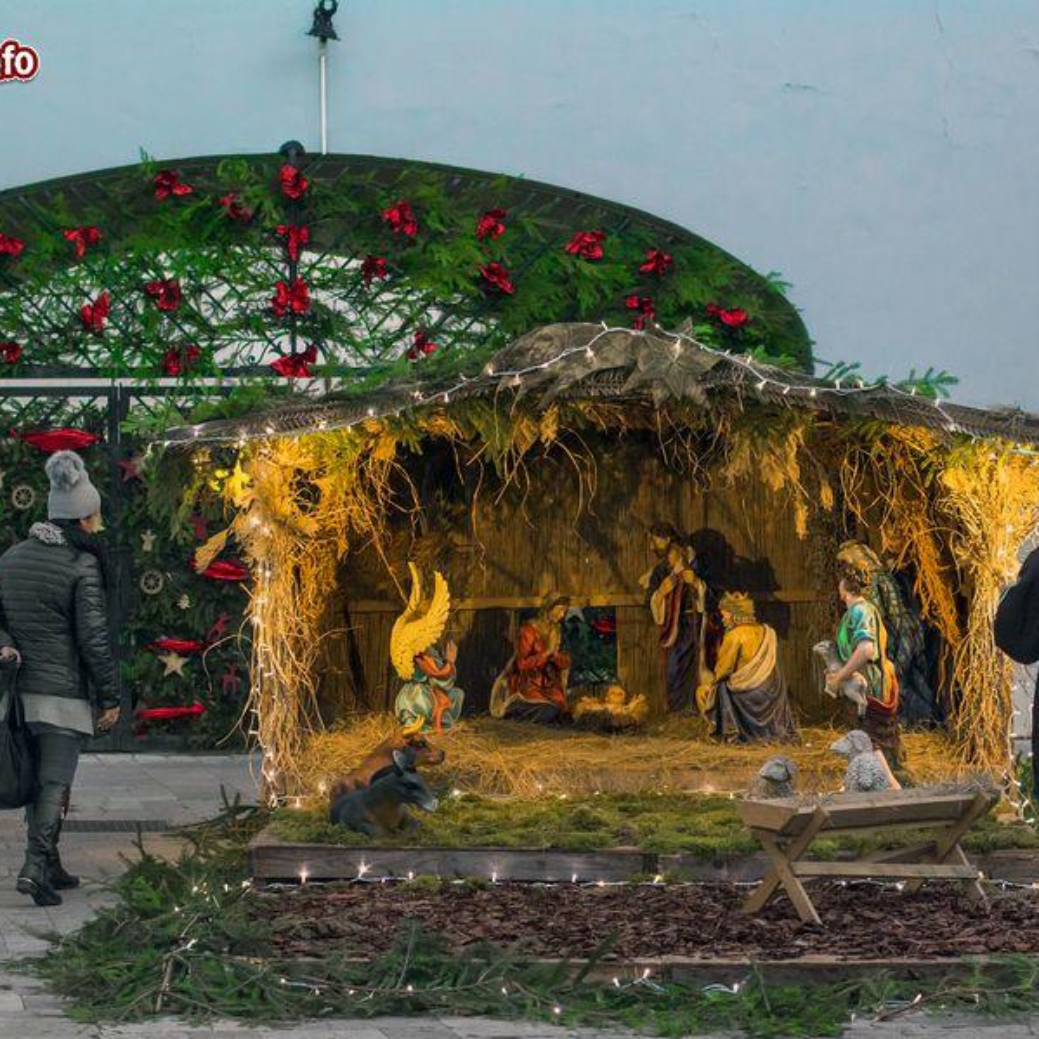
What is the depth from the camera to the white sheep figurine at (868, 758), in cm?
1082.8
